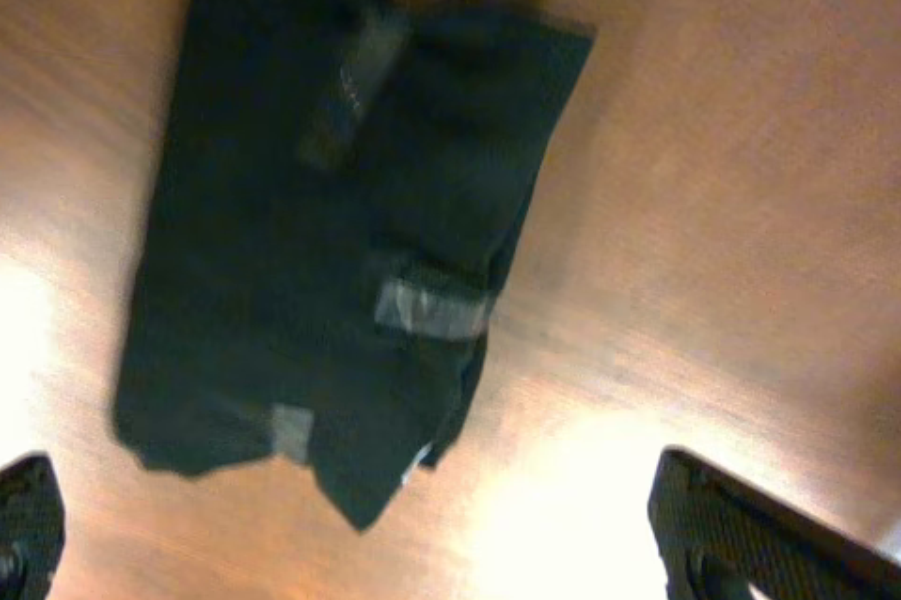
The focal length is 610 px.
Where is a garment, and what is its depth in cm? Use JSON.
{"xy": [362, 115], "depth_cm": 19.1}
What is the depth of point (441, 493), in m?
0.28
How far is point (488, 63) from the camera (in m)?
0.19
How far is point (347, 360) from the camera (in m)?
0.20
